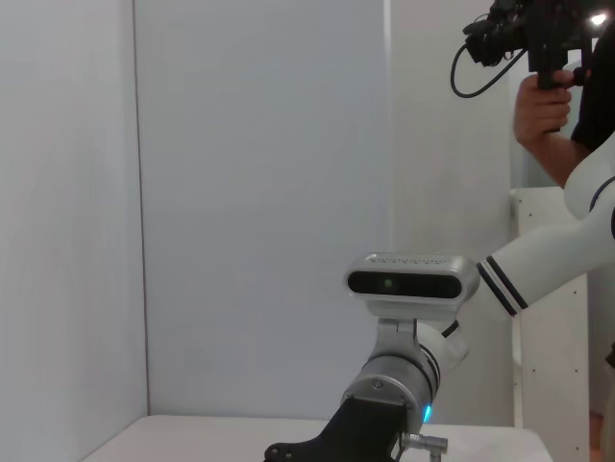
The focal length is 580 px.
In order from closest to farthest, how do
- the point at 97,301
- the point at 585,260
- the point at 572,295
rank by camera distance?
1. the point at 585,260
2. the point at 97,301
3. the point at 572,295

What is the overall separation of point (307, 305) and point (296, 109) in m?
0.279

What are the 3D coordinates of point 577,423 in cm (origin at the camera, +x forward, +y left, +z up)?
(150.0, -69.9, -48.1)

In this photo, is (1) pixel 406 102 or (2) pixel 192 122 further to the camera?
(1) pixel 406 102

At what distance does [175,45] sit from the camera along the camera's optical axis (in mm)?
854

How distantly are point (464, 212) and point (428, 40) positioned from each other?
46.2 centimetres

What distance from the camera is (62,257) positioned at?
695 mm

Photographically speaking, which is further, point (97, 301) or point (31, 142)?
point (97, 301)

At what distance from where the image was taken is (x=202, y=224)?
0.860 meters

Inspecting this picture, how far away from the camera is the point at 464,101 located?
5.078 ft

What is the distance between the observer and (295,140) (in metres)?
0.827

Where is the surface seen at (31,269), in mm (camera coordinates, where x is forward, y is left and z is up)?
(641, 293, -40)

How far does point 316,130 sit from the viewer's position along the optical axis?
820 millimetres

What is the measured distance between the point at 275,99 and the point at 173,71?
15.8cm

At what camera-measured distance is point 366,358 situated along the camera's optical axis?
0.815 m

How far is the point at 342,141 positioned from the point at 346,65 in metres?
0.102

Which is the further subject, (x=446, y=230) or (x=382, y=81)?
(x=446, y=230)

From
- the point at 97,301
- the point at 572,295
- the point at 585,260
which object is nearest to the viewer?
the point at 585,260

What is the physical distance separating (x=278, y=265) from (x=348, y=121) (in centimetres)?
22.5

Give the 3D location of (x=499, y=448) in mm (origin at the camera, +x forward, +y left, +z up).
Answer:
(734, -246, -266)

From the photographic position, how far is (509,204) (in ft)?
5.053

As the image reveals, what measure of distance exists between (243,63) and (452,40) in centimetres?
89.7

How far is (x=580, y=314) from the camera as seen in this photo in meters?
1.484
